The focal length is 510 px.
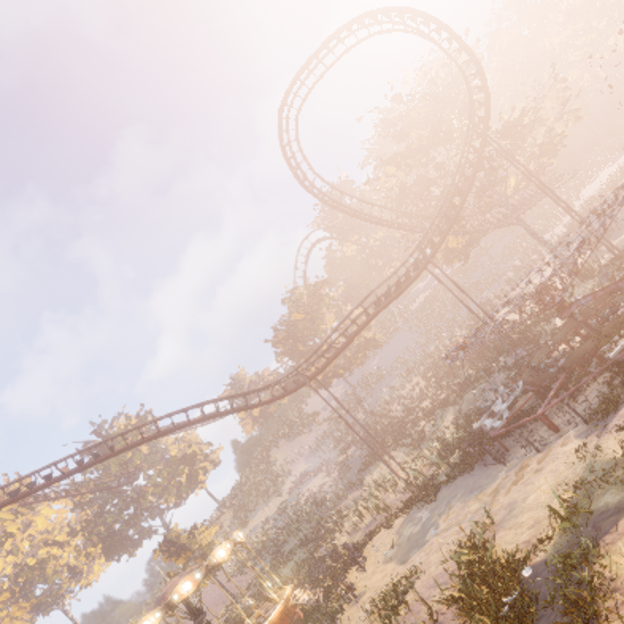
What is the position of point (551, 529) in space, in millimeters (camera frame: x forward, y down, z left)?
(10340, 4679, -5156)

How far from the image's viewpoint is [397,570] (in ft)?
57.1

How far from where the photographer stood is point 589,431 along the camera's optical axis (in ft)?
46.2

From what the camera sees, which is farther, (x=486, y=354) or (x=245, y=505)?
(x=245, y=505)

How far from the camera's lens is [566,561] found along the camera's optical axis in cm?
860

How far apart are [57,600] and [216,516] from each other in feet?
69.0

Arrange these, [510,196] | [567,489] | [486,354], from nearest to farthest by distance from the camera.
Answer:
[567,489] < [486,354] < [510,196]

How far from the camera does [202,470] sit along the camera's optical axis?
55.1 meters

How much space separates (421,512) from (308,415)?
5529 centimetres

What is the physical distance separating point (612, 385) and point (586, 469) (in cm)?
404

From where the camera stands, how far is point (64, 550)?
54.8 meters

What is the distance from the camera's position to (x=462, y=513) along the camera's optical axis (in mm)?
16933

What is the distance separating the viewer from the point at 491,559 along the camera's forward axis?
443 inches

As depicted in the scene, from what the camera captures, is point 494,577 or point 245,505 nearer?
point 494,577

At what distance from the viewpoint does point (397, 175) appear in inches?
1744

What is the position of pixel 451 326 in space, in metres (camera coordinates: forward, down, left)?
(56.87, 1.82, -15.92)

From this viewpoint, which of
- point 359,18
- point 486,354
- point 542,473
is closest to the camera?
point 542,473

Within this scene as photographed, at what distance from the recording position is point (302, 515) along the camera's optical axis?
42.8 m

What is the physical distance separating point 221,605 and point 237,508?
23.8m

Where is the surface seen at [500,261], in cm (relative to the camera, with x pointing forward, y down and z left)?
(6796, -653, -2547)

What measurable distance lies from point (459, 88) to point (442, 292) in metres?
41.0

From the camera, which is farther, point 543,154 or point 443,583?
point 543,154

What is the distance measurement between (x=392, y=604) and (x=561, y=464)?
6511mm
